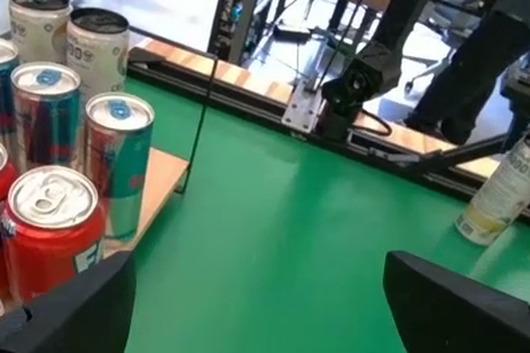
Operator: In pixel coordinates with the origin at the top-left and y increasing downward, which has the smaller y value: the canned beverage @ x=54, y=213 or the blue-and-silver Red Bull can @ x=119, y=115?
Robot: The blue-and-silver Red Bull can.
Operator: Suppose the photo is turned upside down. Does the canned beverage @ x=54, y=213 end up nearer the bottom than the blue-and-silver Red Bull can @ x=119, y=115?
Robot: No.
